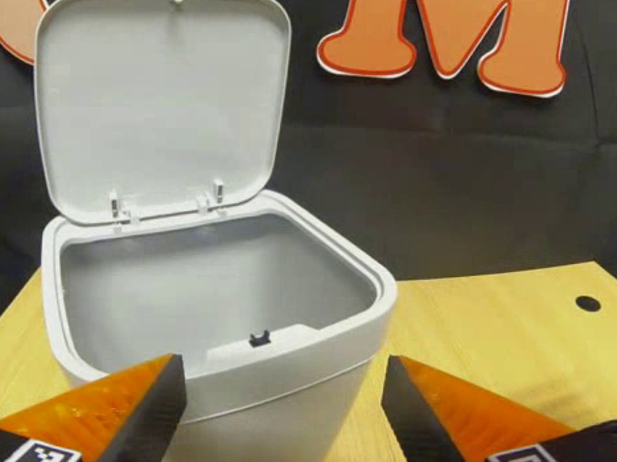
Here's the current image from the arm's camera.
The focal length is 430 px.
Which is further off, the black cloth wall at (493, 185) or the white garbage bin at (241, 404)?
the black cloth wall
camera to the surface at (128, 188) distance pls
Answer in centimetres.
34.0 cm
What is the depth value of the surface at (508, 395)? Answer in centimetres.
53.2 cm
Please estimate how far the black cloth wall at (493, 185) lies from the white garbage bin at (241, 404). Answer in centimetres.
56.9 cm
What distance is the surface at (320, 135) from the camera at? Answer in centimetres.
54.5 cm
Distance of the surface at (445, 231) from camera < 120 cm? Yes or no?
yes
